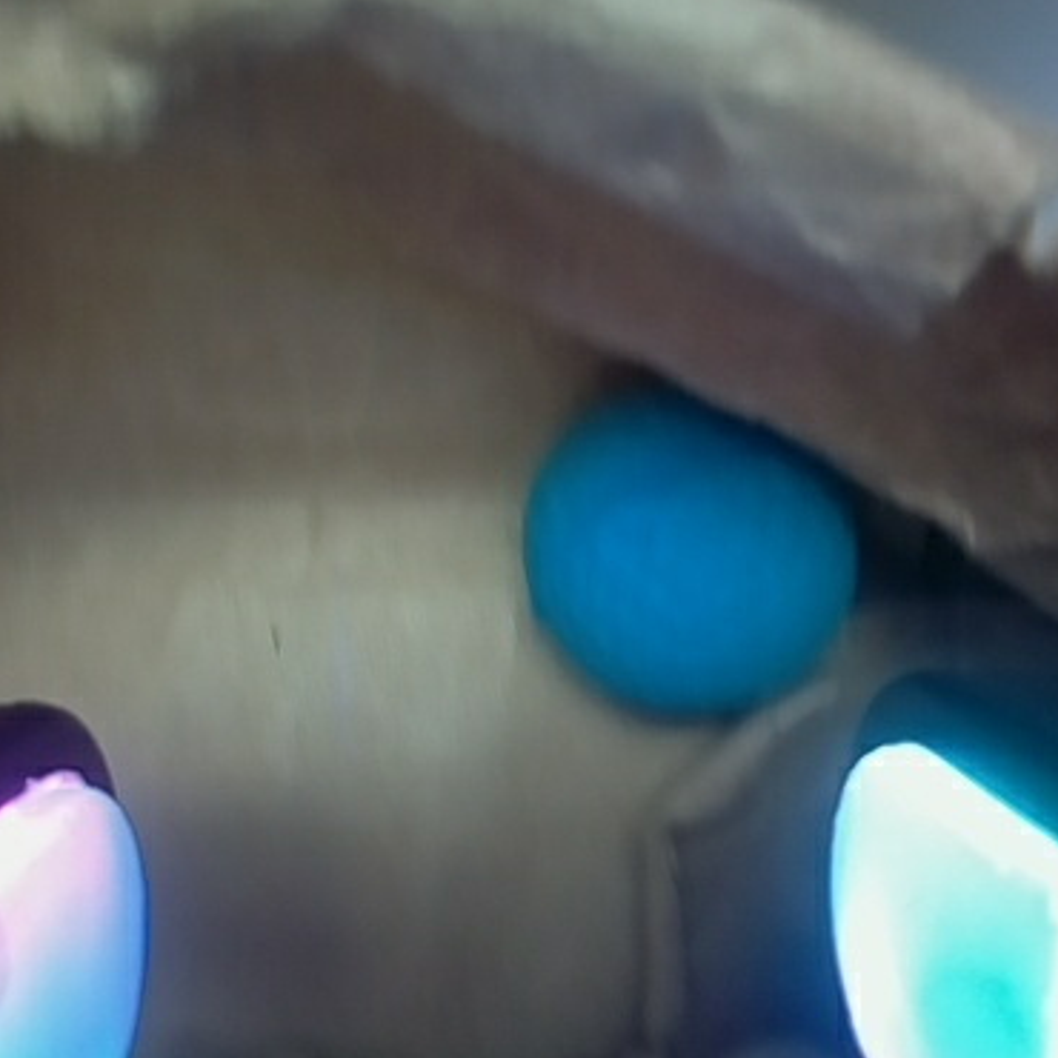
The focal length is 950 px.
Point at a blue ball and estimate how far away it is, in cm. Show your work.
Position in the image: (687, 539)
Opposite edges: (536, 487), (833, 635)
Apparent size = √((833 − 536)² + (635 − 487)²) = 332 px
Actual size ≈ 3.9 cm
Depth = focal length × actual size ÷ apparent size = 950 × 3.9 ÷ 332 = 11.2 cm
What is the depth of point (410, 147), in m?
0.088
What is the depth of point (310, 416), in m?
0.132
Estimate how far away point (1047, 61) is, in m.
0.166
